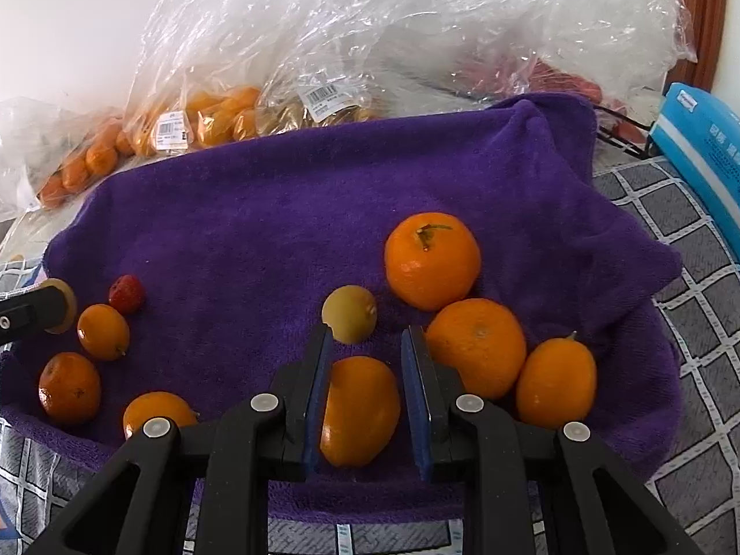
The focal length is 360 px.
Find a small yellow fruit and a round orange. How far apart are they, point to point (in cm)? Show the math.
Small yellow fruit: at (349, 314), depth ≈ 13.7 cm
Round orange: at (475, 355), depth ≈ 11.6 cm
Gap across the image ≈ 4.6 cm
Depth gap = 13.7 - 11.6 = 2.1 cm
Distance = √(gap across the image² + depth gap²) = √(4.6² + 2.1²) = 5.1 cm
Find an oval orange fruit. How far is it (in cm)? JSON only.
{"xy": [360, 413], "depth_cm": 10.5}
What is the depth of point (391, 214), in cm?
20.1
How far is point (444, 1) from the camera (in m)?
0.195
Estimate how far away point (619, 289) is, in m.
0.118
